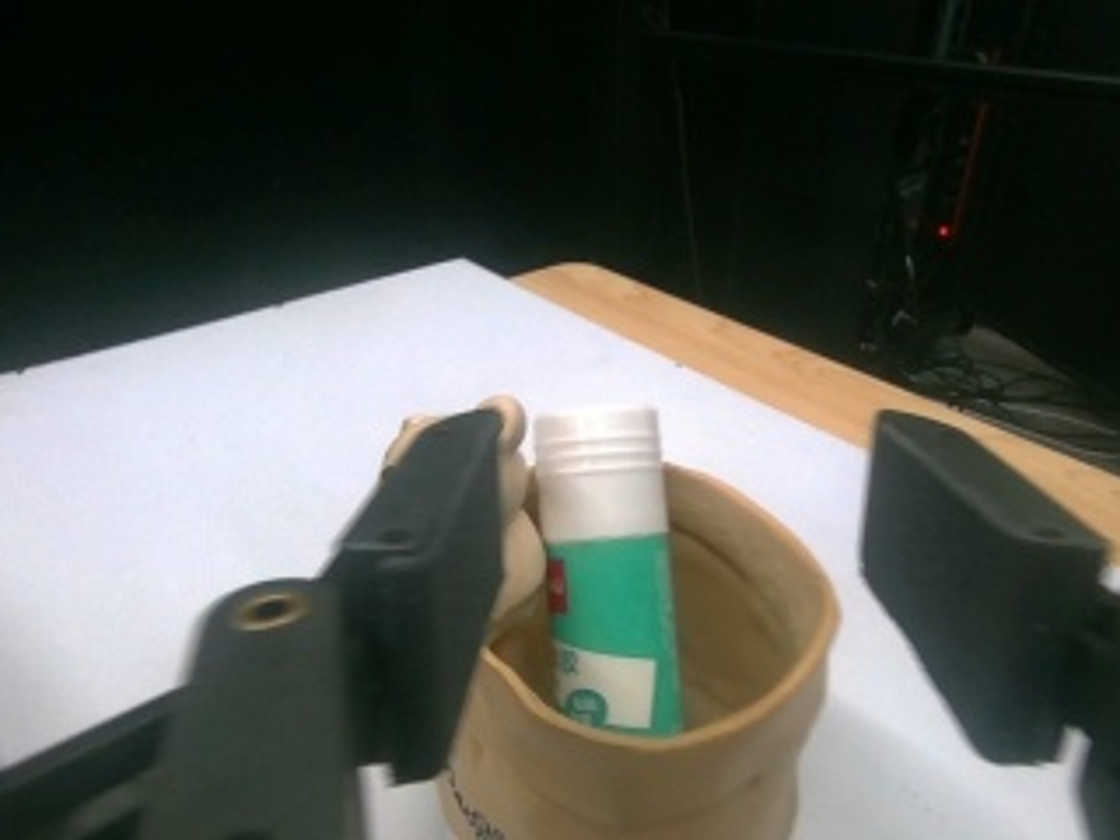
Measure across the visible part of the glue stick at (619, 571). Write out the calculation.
Actual span ≈ 2.4 cm
Edges: (548, 577), (670, 567)
Apparent span = √((670 − 548)² + (577 − 567)²) = 122 px
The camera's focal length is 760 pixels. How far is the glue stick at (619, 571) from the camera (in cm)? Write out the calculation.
Distance = focal length × actual span ÷ apparent span = 760 × 2.4 ÷ 122 = 15.0 cm
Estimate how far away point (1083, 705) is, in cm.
6.8
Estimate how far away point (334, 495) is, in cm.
28.5
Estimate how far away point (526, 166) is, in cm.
127.0
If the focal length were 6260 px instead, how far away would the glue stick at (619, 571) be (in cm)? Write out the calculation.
Distance = focal length × actual span ÷ apparent span = 6260 × 2.4 ÷ 122 = 123.1 cm
